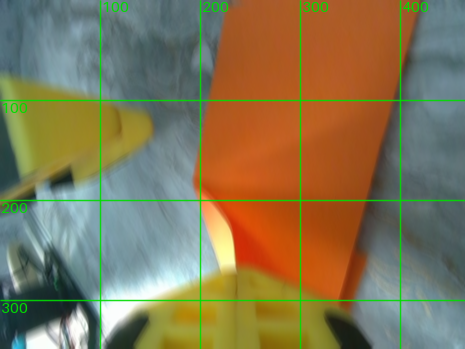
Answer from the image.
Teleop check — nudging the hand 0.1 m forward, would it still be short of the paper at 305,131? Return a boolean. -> False
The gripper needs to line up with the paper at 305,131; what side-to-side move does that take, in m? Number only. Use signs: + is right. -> 0.031
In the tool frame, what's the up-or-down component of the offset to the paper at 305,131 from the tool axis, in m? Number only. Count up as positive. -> 0.036
